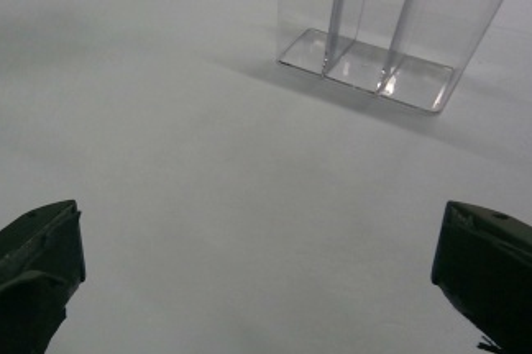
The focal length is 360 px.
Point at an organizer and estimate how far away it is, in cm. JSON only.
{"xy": [391, 46], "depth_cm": 22.0}
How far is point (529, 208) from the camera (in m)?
0.194
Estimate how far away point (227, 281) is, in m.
0.185
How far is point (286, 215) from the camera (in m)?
0.205
